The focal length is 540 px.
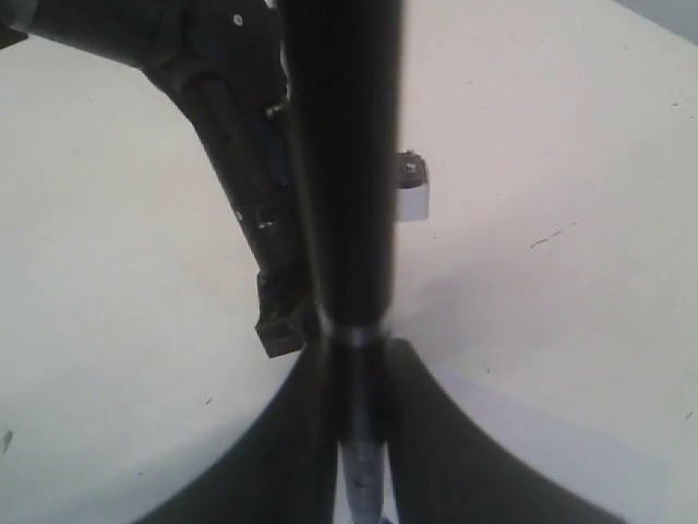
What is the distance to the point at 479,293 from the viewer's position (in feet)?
1.287

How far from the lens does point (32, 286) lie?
1.575 feet

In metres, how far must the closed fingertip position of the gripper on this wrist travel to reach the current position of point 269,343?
0.155

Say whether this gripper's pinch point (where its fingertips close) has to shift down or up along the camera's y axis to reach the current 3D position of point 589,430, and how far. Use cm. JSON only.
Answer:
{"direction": "down", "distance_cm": 7.9}

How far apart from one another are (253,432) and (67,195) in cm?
55.0

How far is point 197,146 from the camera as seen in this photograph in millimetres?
569

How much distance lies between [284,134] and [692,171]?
337 millimetres

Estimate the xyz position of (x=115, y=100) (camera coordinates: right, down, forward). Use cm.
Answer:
(-28.3, -16.7, 65.9)

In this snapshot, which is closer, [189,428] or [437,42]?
[189,428]

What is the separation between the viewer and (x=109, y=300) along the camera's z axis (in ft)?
1.484

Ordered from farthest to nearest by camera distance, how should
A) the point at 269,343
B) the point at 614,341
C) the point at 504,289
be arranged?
the point at 504,289 → the point at 614,341 → the point at 269,343

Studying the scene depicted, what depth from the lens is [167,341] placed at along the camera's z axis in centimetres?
41.5

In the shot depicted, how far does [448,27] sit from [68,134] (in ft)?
1.506

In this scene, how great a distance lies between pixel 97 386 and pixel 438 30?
1.682ft

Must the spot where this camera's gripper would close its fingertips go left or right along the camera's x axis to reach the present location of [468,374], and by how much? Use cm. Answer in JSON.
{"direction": "right", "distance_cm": 7.7}

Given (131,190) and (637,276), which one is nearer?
(637,276)

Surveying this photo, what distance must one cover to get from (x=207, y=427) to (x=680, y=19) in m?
0.647

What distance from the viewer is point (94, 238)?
50.5cm

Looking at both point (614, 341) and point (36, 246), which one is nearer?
point (614, 341)

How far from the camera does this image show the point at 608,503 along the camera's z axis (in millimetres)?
293

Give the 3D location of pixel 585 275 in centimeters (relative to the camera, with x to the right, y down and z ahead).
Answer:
(16.9, 2.7, 38.7)

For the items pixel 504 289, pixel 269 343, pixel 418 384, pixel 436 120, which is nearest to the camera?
pixel 418 384

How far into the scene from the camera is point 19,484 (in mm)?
362

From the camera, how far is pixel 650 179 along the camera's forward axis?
0.433 m

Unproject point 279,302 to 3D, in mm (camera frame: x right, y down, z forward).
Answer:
(-37, 35, 288)

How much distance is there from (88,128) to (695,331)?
0.624m

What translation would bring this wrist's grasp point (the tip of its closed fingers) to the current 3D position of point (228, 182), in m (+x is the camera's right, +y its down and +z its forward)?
(-0.067, -0.064, 0.176)
